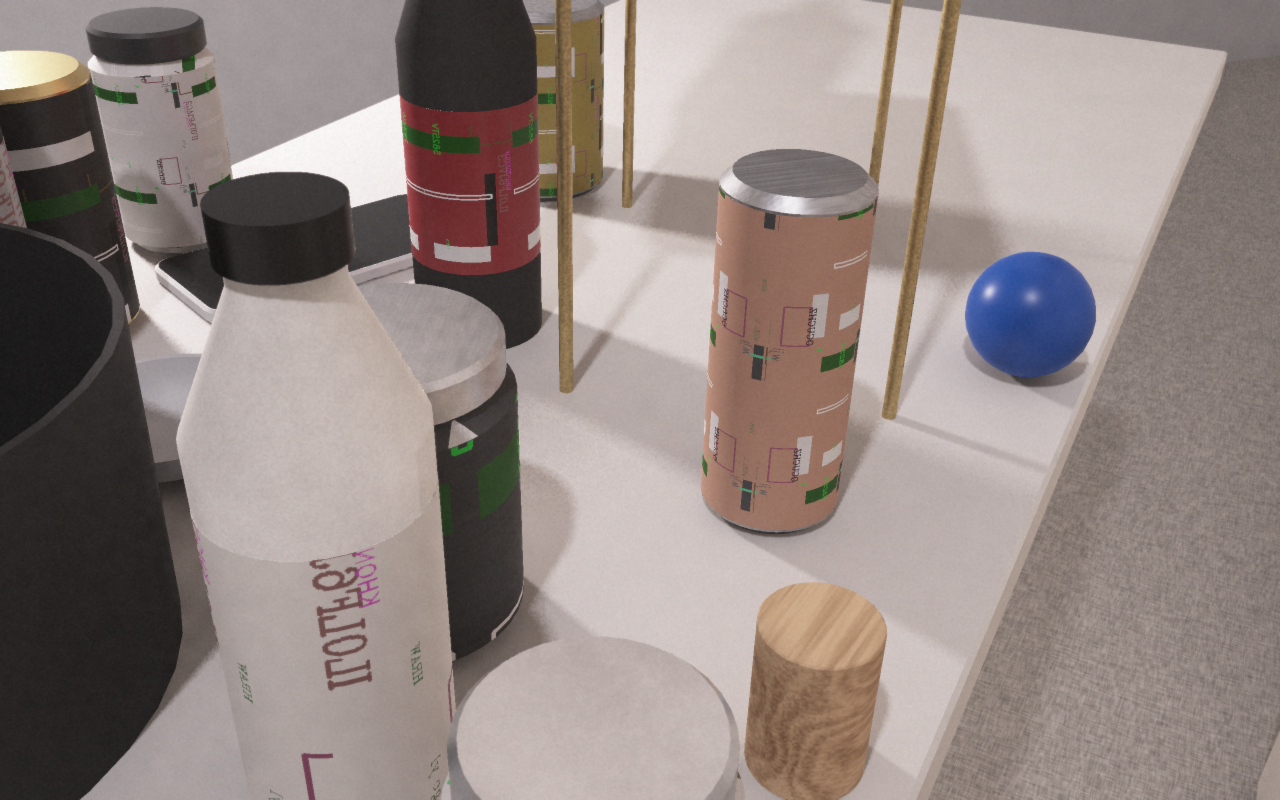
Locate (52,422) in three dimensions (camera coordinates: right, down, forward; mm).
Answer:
(-145, 6, 301)

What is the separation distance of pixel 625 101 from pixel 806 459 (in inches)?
12.73

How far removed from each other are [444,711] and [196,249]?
0.416 meters

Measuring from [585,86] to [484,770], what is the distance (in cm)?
52.8

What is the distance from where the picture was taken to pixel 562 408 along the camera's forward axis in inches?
20.81

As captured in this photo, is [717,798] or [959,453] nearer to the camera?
[717,798]

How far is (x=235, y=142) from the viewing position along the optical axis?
2.751 meters

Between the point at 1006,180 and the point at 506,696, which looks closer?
the point at 506,696

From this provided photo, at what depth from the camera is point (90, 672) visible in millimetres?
336

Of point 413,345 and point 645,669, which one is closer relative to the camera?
point 645,669

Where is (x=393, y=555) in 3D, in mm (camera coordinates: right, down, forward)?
(-56, 35, 278)

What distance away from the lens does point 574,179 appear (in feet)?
2.367

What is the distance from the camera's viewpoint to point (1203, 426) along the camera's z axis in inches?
79.74

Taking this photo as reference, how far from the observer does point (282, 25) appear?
105.11 inches

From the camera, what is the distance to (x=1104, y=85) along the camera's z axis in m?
0.956

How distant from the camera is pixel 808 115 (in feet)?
2.873

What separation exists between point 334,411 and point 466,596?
13.3cm
